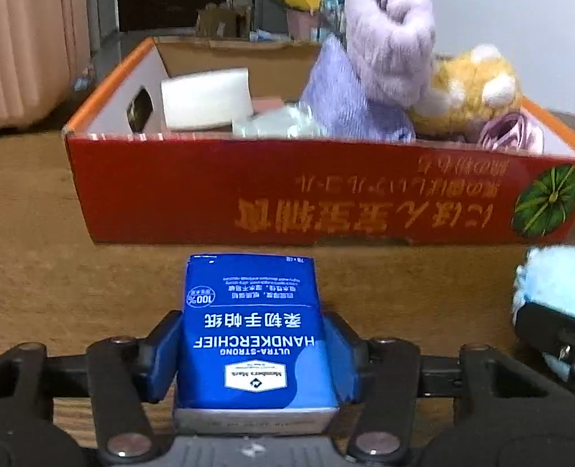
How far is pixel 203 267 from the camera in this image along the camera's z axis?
0.535 ft

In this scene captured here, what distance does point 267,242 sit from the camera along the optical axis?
23.8 centimetres

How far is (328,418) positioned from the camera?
127 mm

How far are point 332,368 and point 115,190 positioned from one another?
0.143m

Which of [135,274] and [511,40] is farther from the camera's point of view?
[511,40]

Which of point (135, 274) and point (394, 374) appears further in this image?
point (135, 274)

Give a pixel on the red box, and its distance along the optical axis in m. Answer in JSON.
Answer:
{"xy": [332, 201], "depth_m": 0.222}

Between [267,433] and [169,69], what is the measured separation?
0.353 m

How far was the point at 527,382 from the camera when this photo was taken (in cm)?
8.0

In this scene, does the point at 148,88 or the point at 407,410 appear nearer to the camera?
the point at 407,410

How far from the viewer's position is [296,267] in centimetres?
16.8

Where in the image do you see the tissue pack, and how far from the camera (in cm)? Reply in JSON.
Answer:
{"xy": [255, 337], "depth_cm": 14.0}

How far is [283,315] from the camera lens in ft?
0.487

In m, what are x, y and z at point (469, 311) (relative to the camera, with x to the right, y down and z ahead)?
(0.097, 0.042, 0.210)

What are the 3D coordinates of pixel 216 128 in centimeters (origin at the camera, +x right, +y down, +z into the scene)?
(-4.4, -6.7, 26.2)

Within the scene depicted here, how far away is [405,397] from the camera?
7.7 cm

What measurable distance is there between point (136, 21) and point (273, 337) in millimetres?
4758

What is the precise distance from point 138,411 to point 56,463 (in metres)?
0.022

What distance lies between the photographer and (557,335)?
134 millimetres
